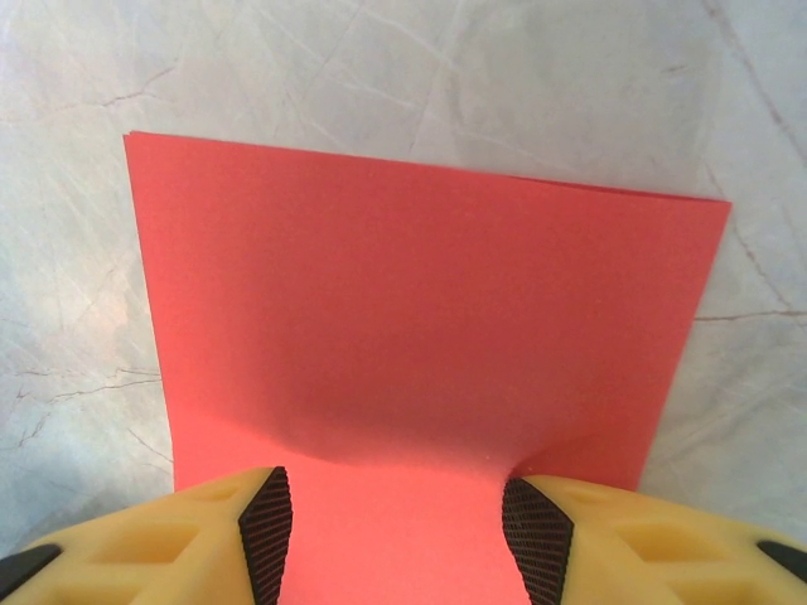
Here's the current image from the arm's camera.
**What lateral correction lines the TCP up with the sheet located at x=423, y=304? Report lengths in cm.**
right: 0.3 centimeters

